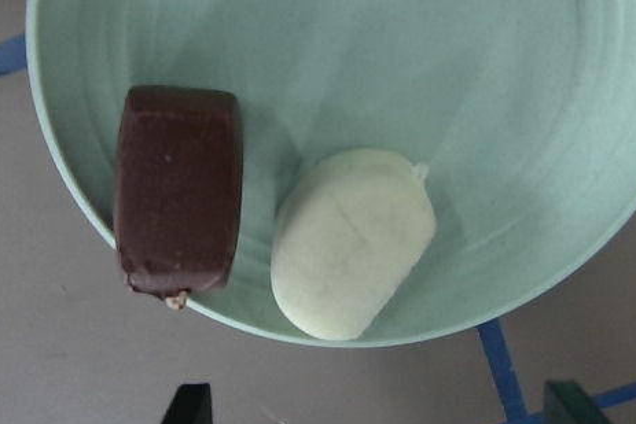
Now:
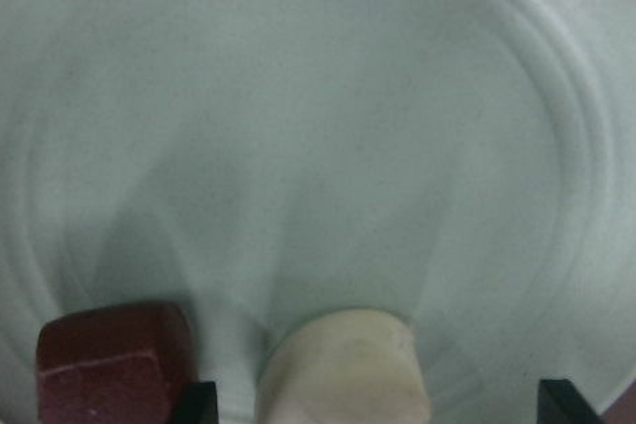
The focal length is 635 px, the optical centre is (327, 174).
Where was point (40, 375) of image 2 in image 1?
[131, 116]
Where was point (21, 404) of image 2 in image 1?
[85, 163]
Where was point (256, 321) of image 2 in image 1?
[293, 145]
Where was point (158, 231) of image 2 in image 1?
[236, 39]
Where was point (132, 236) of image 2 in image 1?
[213, 39]
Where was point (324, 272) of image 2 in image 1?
[362, 111]
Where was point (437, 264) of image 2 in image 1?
[456, 126]
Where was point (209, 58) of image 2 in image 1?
out of view
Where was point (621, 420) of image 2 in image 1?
[568, 314]
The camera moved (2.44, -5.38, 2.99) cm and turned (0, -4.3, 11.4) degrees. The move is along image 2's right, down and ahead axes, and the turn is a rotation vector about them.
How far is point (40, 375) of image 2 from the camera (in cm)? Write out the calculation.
Match in image 1: (131, 116)
Lens distortion: small
Without the rotation = (131, 116) rotated by (0, 4.3, -11.4) degrees = (174, 152)
Shift in y = 152 − 375 = -223 px
Pixels from centre = 152 − 174 = -22 px
Depth = (focal length × move down − pixels from centre × move ahead) ÷ shift = (635 × (-5.38) − (-22) × 2.99) ÷ (-223) = (-3416.3 − (-65.78)) ÷ (-223) = -3350.52 ÷ (-223) = 15.0 cm
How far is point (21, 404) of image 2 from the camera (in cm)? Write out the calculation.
Match in image 1: (85, 163)
Lens distortion: small
Without the rotation = (85, 163) rotated by (0, 4.3, -11.4) degrees = (140, 205)
Shift in y = 205 − 404 = -199 px
Pixels from centre = 205 − 174 = 31 px
Depth = (focal length × move down − pixels from centre × move ahead) ÷ shift = (635 × (-5.38) − 31 × 2.99) ÷ (-199) = (-3416.3 − 92.69) ÷ (-199) = -3508.99 ÷ (-199) = 17.6 cm
